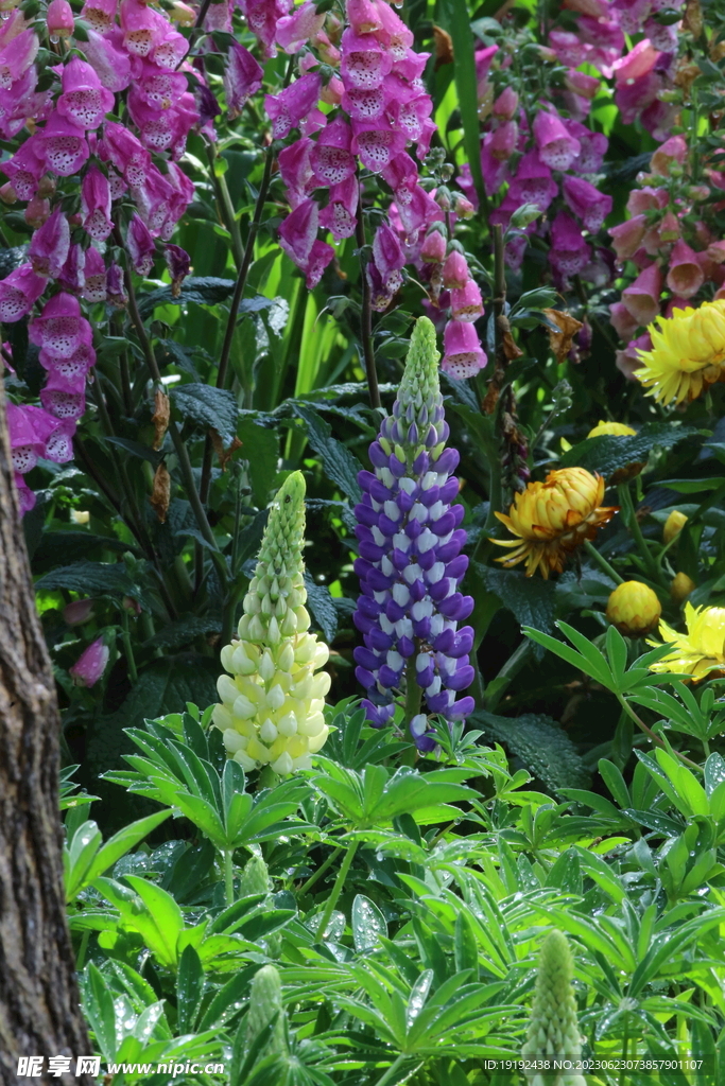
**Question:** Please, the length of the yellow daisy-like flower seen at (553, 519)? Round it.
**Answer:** around 3 in

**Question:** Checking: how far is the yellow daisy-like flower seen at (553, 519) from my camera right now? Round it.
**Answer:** around 35 in

